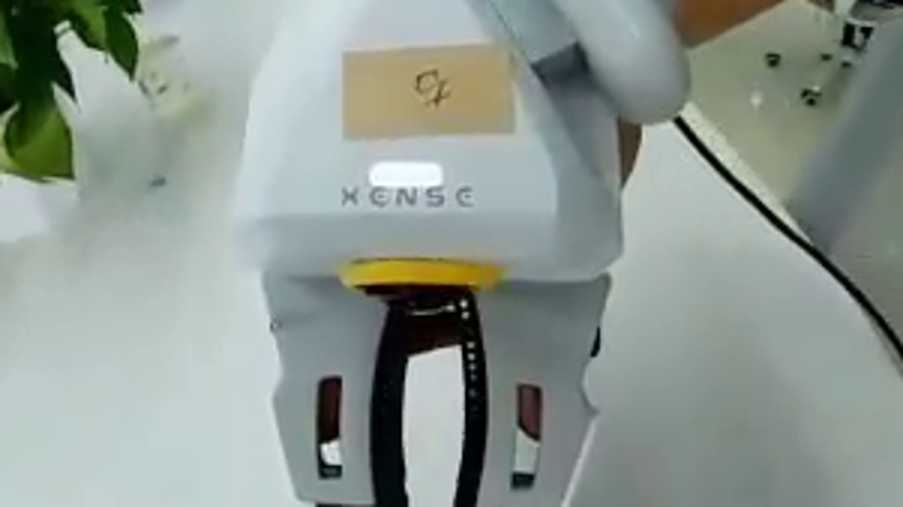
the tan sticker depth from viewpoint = 89 millimetres.
